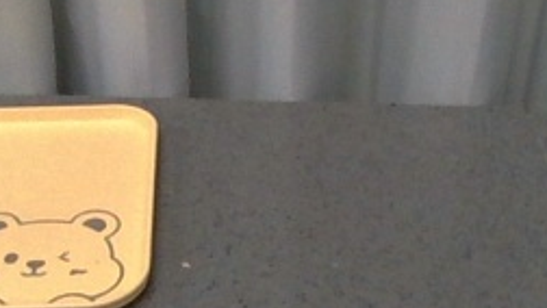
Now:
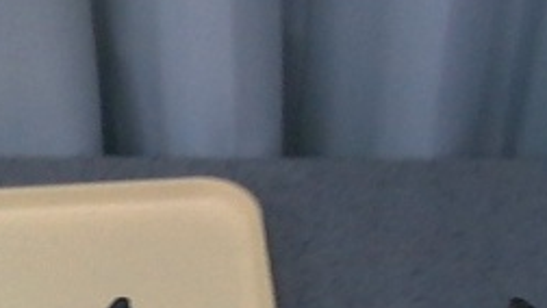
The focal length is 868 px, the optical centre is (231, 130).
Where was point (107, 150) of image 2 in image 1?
[60, 90]
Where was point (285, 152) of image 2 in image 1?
[190, 94]
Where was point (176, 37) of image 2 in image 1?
[107, 5]
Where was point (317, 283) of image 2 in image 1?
[193, 171]
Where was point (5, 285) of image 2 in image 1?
out of view
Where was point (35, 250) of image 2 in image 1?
out of view
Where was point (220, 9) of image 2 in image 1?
out of view
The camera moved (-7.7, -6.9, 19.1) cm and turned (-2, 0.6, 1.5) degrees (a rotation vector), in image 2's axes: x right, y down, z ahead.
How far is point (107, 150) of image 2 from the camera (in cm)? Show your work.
Match in image 1: (60, 90)
Lens distortion: small
Corrected for the turn = (60, 90) rotated by (2, -0.6, -1.5) degrees = (49, 64)
Parallax in y = 64 - 150 = -86 px
Pixels from centre = 64 - 130 = -66 px
Depth = (focal length * move down - pixels from centre * move ahead) / parallax = (868 * (-6.9) - (-66) * 19.1) / (-86) = (-5989.2 - (-1260.6)) / (-86) = -4728.6 / (-86) = 55.0 cm
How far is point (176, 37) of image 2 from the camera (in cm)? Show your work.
Match in image 1: (107, 5)
Lens distortion: small
Corrected for the turn = (107, 5) rotated by (2, -0.6, -1.5) degrees = (93, -23)
Parallax in x = 93 - 176 = -83 px
Pixels from centre = 93 - 231 = -138 px
Depth = (focal length * move right - pixels from centre * move ahead) / parallax = (868 * (-7.7) - (-138) * 19.1) / (-83) = (-6683.6 - (-2635.8)) / (-83) = -4047.8 / (-83) = 48.8 cm
